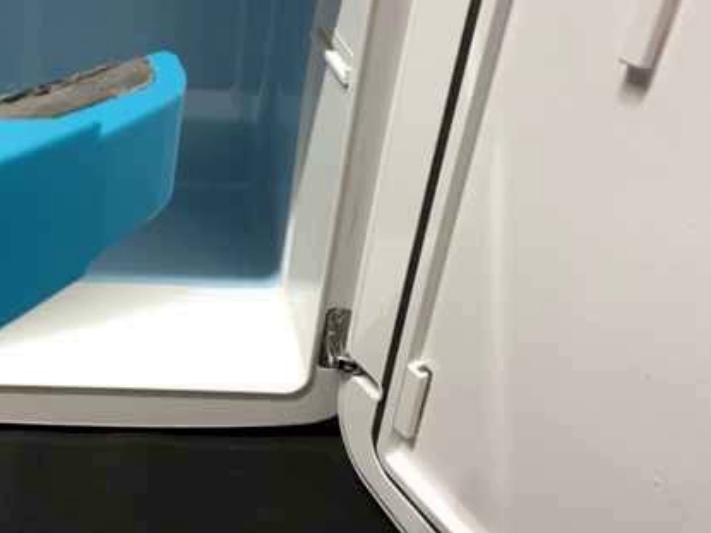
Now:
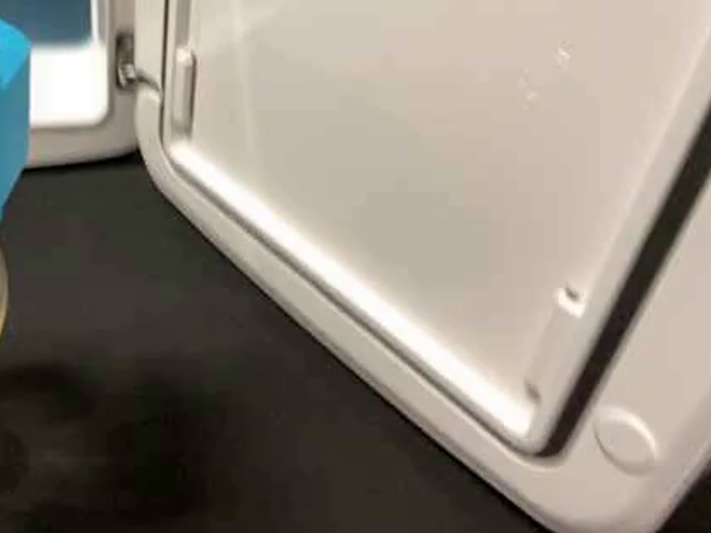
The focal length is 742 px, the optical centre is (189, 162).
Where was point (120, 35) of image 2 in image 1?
[334, 309]
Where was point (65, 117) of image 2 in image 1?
[262, 386]
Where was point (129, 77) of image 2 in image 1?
[339, 359]
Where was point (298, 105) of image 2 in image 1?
[584, 489]
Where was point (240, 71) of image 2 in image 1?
[497, 413]
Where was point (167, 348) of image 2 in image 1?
out of view
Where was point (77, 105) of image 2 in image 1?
[273, 370]
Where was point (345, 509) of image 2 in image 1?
out of view
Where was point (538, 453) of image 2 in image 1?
out of view
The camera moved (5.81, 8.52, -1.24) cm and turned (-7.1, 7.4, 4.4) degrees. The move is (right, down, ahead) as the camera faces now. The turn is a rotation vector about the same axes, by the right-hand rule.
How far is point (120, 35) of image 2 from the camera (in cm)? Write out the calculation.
Match in image 1: (334, 309)
Lens distortion: small
Corrected for the turn = (334, 309) rotated by (7.1, -7.4, -4.4) degrees = (242, 206)
Disparity in y = 206 - 35 = 171 px
Pixels from centre = 206 - 162 = 44 px
Depth = (focal length × move down - pixels from centre × move ahead) / disparity = (742 × 8.52 - 44 × (-1.24)) / 171 = (6321.84 - (-54.56)) / 171 = 6376.4 / 171 = 37.3 cm
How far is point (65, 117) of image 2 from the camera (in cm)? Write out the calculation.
Match in image 1: (262, 386)
Lens distortion: small
Corrected for the turn = (262, 386) rotated by (7.1, -7.4, -4.4) degrees = (178, 285)
Disparity in y = 285 - 117 = 168 px
Pixels from centre = 285 - 162 = 123 px
Depth = (focal length × move down - pixels from centre × move ahead) / disparity = (742 × 8.52 - 123 × (-1.24)) / 168 = (6321.84 - (-152.52)) / 168 = 6474.36 / 168 = 38.5 cm
